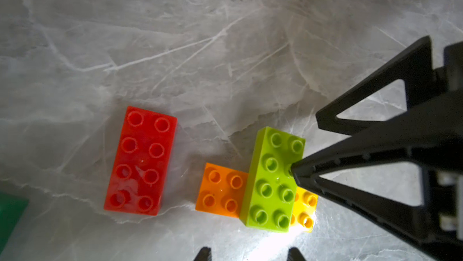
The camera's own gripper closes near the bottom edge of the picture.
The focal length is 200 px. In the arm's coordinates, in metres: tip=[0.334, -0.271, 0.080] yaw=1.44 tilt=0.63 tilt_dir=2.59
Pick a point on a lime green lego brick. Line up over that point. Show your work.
Lime green lego brick: at (266, 211)
Going straight down, the gripper lands at: (225, 223)
Gap right in the image ≈ 0.021 m
Gap up in the image ≈ 0.016 m
Image right, in the arm's axes = (cos(yaw), sin(yaw)) = (cos(1.44), sin(1.44)) = (0.130, 0.991)
Image up, in the arm's axes = (-sin(yaw), cos(yaw)) = (-0.991, 0.130)
Move = gap right × image right + gap up × image up = 0.021 × (0.130, 0.991) + 0.016 × (-0.991, 0.130) = (-0.013, 0.023) m
New position = tip + move = (0.334, -0.271) + (-0.013, 0.023) = (0.321, -0.248) m
Distance to move = √((-0.013)² + 0.023²) = 0.026 m
Already lined up (within 0.02 m)? 0.026 ≥ 0.02, so no
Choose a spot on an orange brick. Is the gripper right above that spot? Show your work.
Orange brick: at (223, 182)
Going straight down, the gripper lands at: (225, 223)
Gap right in the image ≈ -0.004 m
Gap up in the image ≈ 0.033 m
Image right, in the arm's axes = (cos(yaw), sin(yaw)) = (cos(1.44), sin(1.44)) = (0.130, 0.991)
Image up, in the arm's axes = (-sin(yaw), cos(yaw)) = (-0.991, 0.130)
Move = gap right × image right + gap up × image up = -0.004 × (0.130, 0.991) + 0.033 × (-0.991, 0.130) = (-0.033, 0.000) m
New position = tip + move = (0.334, -0.271) + (-0.033, 0.000) = (0.301, -0.271) m
Distance to move = √((-0.033)² + 0.000²) = 0.033 m
Lined up (within 0.02 m)? 0.033 ≥ 0.02, so no
